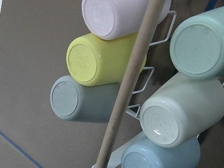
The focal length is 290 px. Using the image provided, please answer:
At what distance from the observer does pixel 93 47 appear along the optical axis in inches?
12.89

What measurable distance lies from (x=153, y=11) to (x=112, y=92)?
14.5 centimetres

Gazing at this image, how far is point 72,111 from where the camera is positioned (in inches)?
14.15

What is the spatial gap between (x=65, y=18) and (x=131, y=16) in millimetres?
261

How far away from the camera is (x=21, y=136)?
27.26 inches

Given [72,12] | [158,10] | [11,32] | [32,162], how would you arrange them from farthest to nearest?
[32,162]
[11,32]
[72,12]
[158,10]

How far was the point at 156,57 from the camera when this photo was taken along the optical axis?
1.511 feet

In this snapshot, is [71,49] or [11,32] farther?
[11,32]

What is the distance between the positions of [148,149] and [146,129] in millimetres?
23

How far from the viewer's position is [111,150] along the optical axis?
0.326 m

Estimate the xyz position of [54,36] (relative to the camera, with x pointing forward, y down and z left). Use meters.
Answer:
(0.568, -0.092, 0.110)

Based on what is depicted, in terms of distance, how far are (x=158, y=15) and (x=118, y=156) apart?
177mm

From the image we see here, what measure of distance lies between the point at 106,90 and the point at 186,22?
0.481 feet

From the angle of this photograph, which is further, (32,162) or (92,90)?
(32,162)

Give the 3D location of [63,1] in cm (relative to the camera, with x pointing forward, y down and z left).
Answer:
(53.9, -14.8, 8.8)

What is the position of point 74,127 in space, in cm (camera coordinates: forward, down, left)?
(59.0, 8.8, 7.8)

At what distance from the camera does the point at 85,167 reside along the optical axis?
0.597 meters

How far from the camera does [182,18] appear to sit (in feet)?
1.401

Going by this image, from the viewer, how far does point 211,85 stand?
316 mm

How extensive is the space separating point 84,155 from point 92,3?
1.187 ft

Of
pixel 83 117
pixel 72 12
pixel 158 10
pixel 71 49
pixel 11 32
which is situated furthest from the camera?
pixel 11 32

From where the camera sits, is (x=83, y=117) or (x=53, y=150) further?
(x=53, y=150)

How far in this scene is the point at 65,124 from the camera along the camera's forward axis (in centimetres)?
60.1
